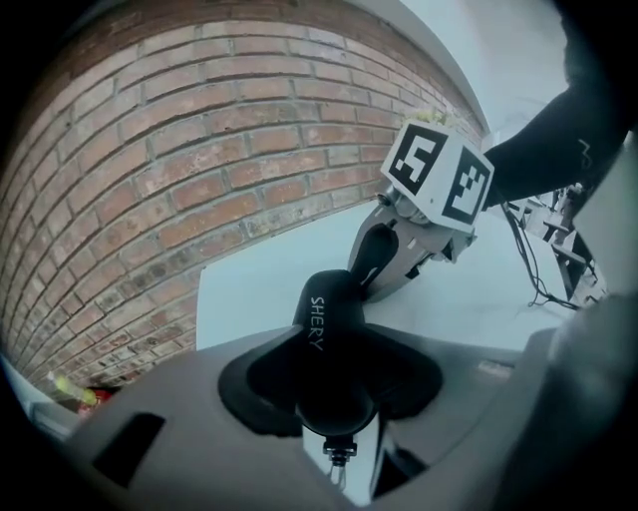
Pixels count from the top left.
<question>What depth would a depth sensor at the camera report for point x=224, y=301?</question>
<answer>around 8.4 in</answer>
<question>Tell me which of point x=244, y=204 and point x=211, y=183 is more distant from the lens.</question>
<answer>point x=244, y=204</answer>
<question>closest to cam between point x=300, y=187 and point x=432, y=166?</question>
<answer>point x=432, y=166</answer>
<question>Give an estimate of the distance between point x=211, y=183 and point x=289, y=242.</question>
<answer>around 8.2 in</answer>
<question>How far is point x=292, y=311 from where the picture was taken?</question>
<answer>around 7.6 in</answer>
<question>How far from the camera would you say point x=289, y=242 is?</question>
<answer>around 13.4 in</answer>
